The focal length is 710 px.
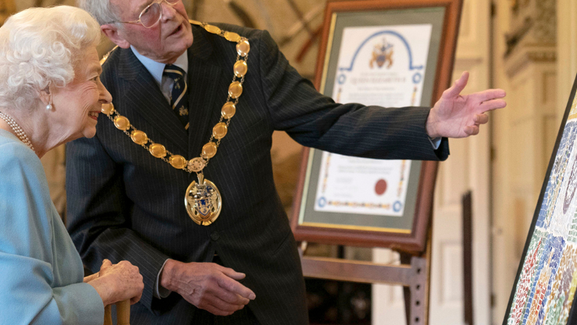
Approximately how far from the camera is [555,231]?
1139 millimetres

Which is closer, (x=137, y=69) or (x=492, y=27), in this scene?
(x=137, y=69)

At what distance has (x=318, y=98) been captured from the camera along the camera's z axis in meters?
1.76

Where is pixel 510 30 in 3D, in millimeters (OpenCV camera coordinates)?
(1504, -895, 4773)

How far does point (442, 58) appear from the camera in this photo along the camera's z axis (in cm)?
269

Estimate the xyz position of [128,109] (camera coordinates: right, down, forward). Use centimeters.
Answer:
(-38, -13, 170)

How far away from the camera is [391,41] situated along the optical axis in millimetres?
2859

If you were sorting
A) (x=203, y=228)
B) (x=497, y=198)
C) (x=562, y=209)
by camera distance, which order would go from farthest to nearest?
1. (x=497, y=198)
2. (x=203, y=228)
3. (x=562, y=209)

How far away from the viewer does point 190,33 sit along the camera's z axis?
1700 mm

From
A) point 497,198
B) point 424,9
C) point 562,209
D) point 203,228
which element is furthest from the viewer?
point 497,198

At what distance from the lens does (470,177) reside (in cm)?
535

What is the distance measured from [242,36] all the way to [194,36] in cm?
12

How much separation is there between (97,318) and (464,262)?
3.09 m

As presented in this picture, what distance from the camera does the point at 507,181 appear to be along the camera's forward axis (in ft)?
15.9

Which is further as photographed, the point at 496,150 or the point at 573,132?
the point at 496,150

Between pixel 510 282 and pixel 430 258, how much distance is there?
220 cm

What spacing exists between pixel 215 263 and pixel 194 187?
7.3 inches

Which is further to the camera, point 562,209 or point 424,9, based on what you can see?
point 424,9

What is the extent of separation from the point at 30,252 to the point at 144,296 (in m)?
0.51

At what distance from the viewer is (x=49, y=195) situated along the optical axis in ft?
4.05

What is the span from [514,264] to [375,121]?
3070mm

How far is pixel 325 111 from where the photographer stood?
5.72ft

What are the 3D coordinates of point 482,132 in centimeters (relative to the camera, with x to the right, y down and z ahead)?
(145, -22, 527)
